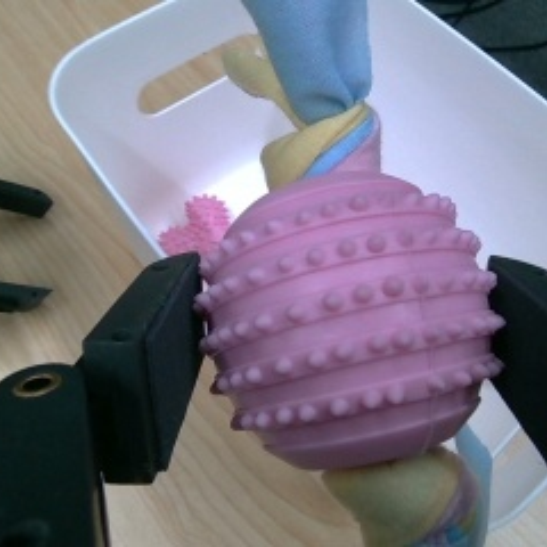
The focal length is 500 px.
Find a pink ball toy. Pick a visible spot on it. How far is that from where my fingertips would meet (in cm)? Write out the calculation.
Where the fingertips would meet: at (341, 302), depth ≈ 11.2 cm
Pink ball toy: at (354, 324), depth ≈ 7.6 cm
Forward = object depth − fingertip depth = 7.6 − 11.2 = -3.6 cm
Right of the fingertips ≈ -0.1 cm
Down from the fingertips ≈ 0.1 cm
Total distance = √(forward² + right² + down²) = √((-3.6)² + (-0.1)² + 0.1²) = 3.6 cm
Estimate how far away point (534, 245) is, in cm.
27.9
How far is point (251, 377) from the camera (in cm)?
7.9
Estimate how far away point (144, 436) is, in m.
0.072
